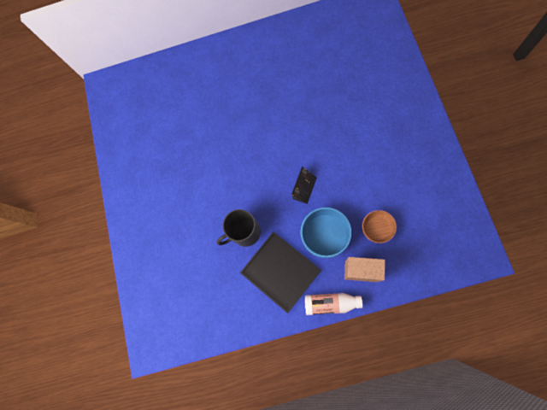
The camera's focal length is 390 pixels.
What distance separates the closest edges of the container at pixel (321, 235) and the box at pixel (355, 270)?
2 cm
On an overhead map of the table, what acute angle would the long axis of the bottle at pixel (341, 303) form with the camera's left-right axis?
3°
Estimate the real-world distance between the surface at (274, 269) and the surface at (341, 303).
20 cm
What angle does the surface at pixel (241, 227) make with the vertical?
90°
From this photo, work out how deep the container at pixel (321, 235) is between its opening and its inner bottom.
6 cm
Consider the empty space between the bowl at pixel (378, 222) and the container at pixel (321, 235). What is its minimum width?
3 cm
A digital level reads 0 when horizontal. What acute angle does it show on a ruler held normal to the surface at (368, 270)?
90°
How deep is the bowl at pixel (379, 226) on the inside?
3 cm
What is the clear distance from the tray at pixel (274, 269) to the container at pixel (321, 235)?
2 cm
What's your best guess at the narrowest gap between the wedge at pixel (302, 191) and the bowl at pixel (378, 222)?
16 cm
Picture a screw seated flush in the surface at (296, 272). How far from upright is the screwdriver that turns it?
0°
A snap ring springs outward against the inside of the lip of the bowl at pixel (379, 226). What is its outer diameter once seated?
8 cm
